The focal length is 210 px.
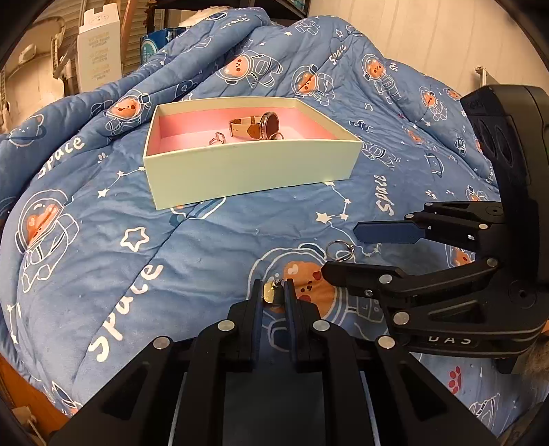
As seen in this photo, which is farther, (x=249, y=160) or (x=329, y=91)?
(x=329, y=91)

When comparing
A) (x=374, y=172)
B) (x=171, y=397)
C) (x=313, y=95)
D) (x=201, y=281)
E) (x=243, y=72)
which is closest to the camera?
(x=171, y=397)

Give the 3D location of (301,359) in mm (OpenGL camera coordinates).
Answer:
(10, -48, -64)

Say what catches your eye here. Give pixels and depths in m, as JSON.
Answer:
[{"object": "small gold earring", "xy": [270, 294], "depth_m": 0.114}]

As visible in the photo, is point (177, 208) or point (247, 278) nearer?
point (247, 278)

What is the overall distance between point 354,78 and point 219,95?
12.35 inches

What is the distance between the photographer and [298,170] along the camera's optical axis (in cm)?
18.6

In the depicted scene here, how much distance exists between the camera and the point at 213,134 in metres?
0.255

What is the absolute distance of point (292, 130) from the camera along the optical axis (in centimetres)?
30.0

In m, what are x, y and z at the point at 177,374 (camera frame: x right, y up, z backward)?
(-0.036, -0.056, -0.058)

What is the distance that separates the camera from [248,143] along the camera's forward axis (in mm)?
146

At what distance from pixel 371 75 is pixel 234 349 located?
21.90 inches

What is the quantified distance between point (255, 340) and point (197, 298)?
5.1 cm

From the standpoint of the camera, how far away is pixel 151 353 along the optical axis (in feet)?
0.183

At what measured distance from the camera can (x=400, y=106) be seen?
1.357ft

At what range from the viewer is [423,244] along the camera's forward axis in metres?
0.168

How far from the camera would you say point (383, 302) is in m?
0.088

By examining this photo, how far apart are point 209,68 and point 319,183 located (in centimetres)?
30.4
